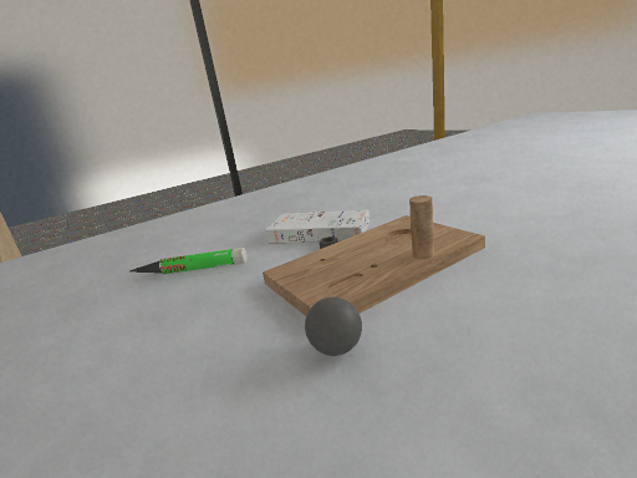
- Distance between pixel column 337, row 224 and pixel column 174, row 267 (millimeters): 194
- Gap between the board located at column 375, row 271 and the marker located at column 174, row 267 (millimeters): 59
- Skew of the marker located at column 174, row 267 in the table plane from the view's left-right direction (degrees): 1
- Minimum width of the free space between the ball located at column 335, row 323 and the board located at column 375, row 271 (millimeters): 5
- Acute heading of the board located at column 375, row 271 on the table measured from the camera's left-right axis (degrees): 33
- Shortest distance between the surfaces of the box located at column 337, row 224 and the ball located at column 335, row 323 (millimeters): 172
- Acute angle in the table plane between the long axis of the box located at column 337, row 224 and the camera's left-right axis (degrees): 16
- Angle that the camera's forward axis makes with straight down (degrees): 68
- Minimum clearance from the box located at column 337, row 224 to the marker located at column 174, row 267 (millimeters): 45
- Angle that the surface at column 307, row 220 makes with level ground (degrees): 0
